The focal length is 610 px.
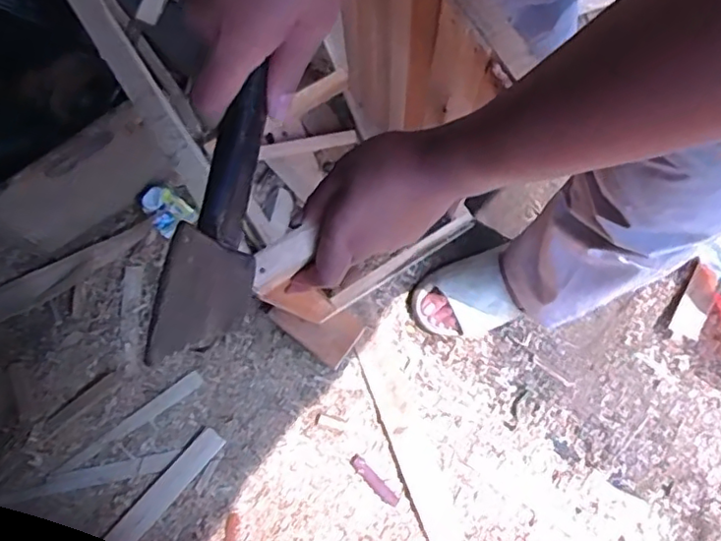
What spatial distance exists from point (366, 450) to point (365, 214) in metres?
0.63

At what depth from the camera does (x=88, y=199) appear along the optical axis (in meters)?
0.99

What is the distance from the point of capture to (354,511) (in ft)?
3.17

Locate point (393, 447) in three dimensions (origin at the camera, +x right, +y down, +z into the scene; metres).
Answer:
(0.055, 0.289, 0.999)

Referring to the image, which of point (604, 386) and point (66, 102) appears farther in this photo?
point (604, 386)

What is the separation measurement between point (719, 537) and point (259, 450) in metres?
0.87

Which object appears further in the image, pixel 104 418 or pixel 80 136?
pixel 104 418

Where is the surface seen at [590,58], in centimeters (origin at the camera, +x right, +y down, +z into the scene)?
(13.0, -12.0, 34.4)

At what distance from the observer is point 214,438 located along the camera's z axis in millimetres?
962

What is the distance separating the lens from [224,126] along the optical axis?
358 millimetres

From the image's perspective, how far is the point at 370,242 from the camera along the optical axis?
462 millimetres

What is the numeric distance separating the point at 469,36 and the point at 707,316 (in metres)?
0.83

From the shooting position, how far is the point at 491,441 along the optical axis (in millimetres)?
1054

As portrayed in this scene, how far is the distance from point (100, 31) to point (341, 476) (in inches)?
28.69

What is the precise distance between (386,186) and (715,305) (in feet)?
2.93

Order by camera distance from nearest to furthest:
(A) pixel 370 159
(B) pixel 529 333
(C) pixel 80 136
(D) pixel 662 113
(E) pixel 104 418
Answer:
(D) pixel 662 113 < (A) pixel 370 159 < (C) pixel 80 136 < (E) pixel 104 418 < (B) pixel 529 333

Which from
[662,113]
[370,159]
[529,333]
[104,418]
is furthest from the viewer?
[529,333]

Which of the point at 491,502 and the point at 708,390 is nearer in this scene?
the point at 491,502

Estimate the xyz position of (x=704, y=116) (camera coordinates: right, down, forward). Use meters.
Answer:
(0.162, -0.072, 0.286)

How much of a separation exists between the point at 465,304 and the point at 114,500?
622 mm

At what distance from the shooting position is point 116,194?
1.02 m

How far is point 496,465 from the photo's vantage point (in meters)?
1.05

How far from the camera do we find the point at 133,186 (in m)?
1.02
